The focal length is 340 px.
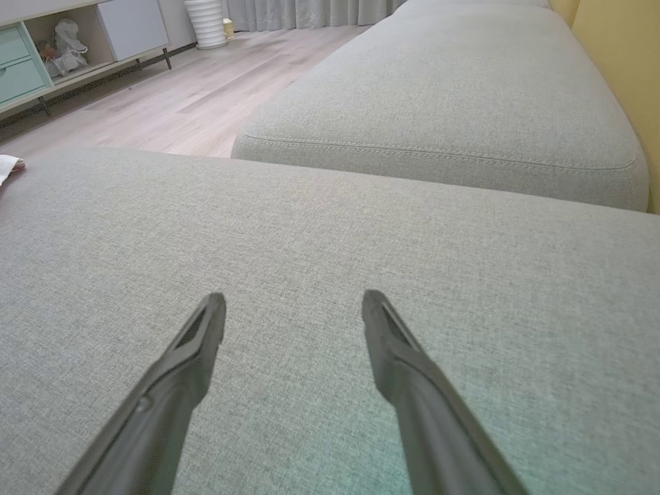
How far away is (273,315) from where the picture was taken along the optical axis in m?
0.177

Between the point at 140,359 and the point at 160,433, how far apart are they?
0.118 meters

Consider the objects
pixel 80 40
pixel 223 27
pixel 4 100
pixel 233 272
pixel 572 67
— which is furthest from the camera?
pixel 223 27

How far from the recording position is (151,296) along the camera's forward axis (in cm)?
19.1

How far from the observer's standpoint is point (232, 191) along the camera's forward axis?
0.980 feet

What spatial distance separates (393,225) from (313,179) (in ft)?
0.362

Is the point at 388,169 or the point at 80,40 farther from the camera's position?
the point at 80,40

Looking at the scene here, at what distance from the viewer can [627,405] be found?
139 millimetres

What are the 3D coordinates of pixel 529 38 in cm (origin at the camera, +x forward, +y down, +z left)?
(74.3, -41.7, -39.6)

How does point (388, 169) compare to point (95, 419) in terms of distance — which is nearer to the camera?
point (95, 419)

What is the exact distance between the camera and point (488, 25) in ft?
2.784

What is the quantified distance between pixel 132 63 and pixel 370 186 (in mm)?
2910

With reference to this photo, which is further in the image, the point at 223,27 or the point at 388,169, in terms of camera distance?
the point at 223,27

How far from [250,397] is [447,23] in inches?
40.48

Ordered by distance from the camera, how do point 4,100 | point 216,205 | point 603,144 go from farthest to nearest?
point 4,100 > point 603,144 > point 216,205

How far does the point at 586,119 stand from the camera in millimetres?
455

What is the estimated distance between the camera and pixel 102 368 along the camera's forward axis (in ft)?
0.508

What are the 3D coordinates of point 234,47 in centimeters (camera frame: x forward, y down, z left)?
(302.1, -177.0, 84.3)

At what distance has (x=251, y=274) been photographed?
20.4cm

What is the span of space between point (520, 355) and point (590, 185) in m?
0.336

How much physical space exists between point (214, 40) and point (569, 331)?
3.619 meters

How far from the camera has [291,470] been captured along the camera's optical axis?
0.120m

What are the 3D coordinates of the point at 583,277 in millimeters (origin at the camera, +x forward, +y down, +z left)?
(199, 17, -139)
